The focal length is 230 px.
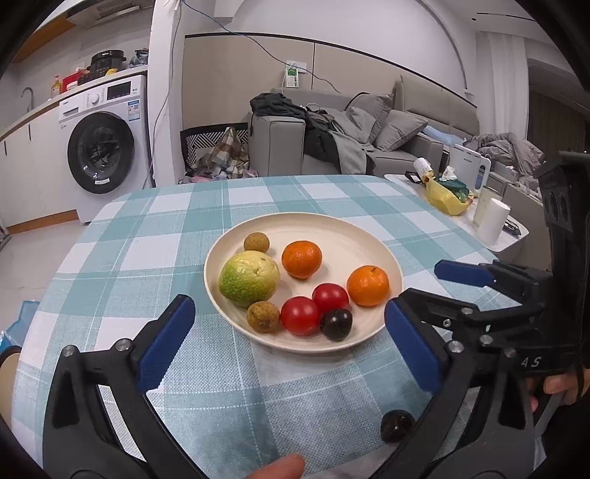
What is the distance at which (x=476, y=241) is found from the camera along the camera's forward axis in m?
0.32

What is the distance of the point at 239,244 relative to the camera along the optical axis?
0.847ft

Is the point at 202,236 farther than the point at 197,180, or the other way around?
the point at 197,180

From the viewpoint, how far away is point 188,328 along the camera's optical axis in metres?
0.10

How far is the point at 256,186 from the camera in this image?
1.462ft

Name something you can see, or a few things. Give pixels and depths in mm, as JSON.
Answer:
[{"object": "green guava", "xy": [249, 278], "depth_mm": 169}, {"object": "cream plate", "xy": [343, 235], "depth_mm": 284}]

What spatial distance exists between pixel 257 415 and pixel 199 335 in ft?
0.27

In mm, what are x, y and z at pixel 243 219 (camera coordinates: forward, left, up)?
(332, 67, 18)

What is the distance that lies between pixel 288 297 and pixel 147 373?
0.520ft

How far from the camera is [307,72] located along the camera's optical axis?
1472 millimetres

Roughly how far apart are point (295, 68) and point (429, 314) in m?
1.84

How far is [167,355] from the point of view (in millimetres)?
73

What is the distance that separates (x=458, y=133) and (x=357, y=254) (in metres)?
3.00

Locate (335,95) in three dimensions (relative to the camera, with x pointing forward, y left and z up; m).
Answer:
(1.558, -0.371, 1.083)

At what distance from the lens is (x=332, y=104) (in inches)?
62.19

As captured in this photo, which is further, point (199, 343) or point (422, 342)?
point (199, 343)

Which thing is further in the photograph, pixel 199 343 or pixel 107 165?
pixel 107 165

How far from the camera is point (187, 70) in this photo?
121.0 cm
